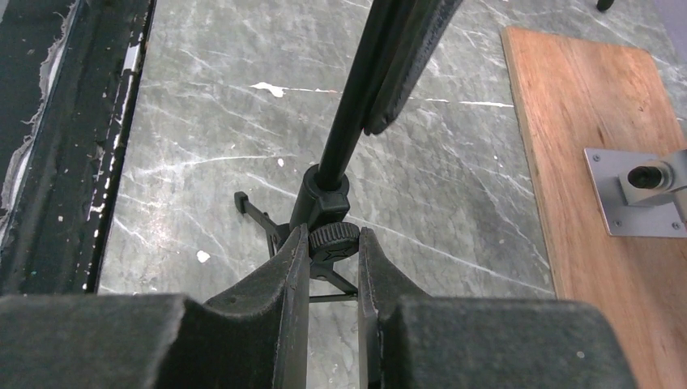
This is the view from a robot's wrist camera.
**Would pushing the knurled knob at pixel x=334, y=236 to the left, as seen from the camera, move it toward the metal bracket at pixel x=640, y=190?
[a] yes
[b] no**
[b]

**Looking at the front of a transparency of this image, is the knurled knob at pixel x=334, y=236 on the left or right of the metal bracket at pixel x=640, y=190?
[a] right
[b] left**
[b]

